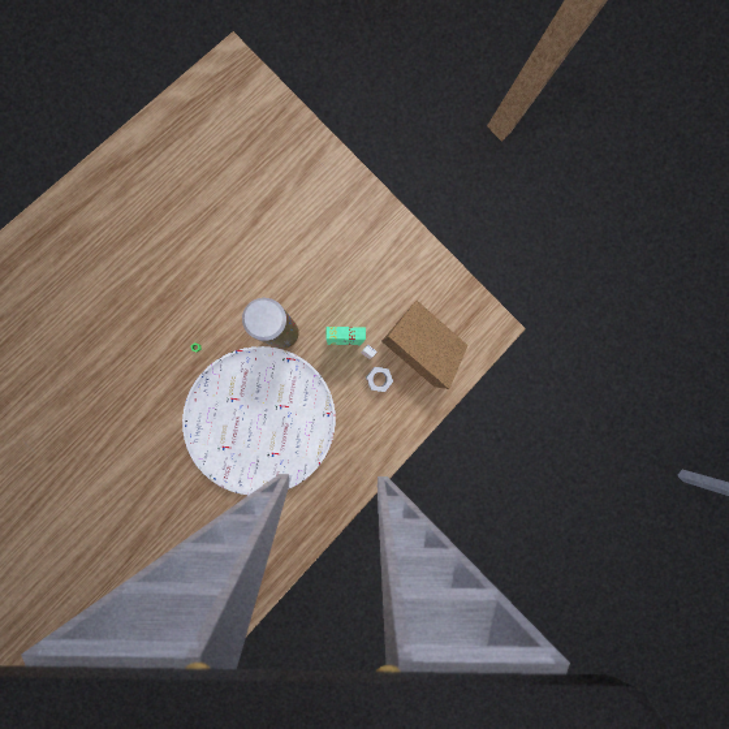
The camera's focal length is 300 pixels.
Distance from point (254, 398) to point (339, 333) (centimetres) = 18.8
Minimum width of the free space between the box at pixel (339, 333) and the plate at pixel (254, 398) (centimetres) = 4.3
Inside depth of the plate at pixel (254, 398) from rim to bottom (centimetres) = 2.0
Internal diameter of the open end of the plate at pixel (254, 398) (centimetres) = 22.6
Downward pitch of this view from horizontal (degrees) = 84
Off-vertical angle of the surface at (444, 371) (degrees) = 54
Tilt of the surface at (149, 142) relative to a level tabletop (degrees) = 0
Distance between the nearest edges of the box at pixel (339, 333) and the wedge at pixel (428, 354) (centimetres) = 3.6
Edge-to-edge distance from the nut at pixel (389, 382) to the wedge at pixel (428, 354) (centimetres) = 3.1
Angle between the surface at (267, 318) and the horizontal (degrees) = 0
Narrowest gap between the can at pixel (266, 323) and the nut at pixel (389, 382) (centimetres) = 13.0
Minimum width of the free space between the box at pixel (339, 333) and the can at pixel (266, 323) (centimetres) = 4.8
